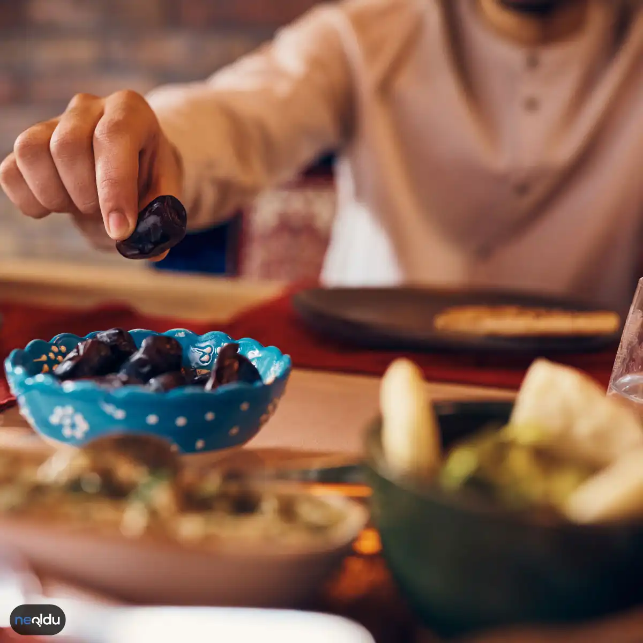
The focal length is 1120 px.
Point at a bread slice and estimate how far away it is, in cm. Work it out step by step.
Position in the image: (524, 321)
Endpoints: (433, 319), (620, 323)
Apparent size = sqrt((620 - 433)^2 + (323 - 319)^2) = 187 px
True size: about 13.2 cm
Depth = focal length * true size / apparent size = 1120 * 13.2 / 187 = 79.1 cm
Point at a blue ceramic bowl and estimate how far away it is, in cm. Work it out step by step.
Position in the image: (143, 405)
Endpoints: (12, 392), (280, 396)
Apparent size = sqrt((280 - 12)^2 + (396 - 392)^2) = 268 px
True size: about 12.2 cm
Depth = focal length * true size / apparent size = 1120 * 12.2 / 268 = 51.0 cm
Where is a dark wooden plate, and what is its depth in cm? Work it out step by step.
Position in the image: (418, 315)
Endpoints: (295, 308), (619, 334)
Apparent size = sqrt((619 - 295)^2 + (334 - 308)^2) = 325 px
True size: about 23.2 cm
Depth = focal length * true size / apparent size = 1120 * 23.2 / 325 = 80.0 cm
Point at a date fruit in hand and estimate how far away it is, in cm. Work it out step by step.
Position in the image: (155, 229)
Endpoints: (125, 258), (182, 203)
Apparent size = sqrt((182 - 125)^2 + (258 - 203)^2) = 79 px
True size: about 4.3 cm
Depth = focal length * true size / apparent size = 1120 * 4.3 / 79 = 61.0 cm
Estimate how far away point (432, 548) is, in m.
0.420
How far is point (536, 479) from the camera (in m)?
0.433
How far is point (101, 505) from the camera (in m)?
0.440
